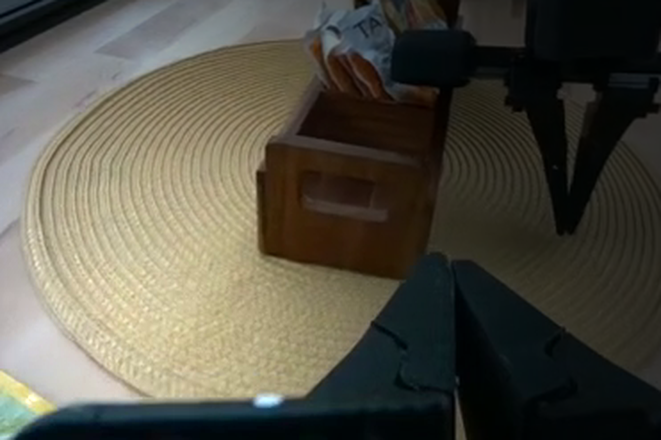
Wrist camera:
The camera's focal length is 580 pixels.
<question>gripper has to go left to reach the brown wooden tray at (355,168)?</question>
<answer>Yes.</answer>
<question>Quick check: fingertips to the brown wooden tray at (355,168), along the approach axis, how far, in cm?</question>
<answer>That'd be 14.1 centimetres.</answer>
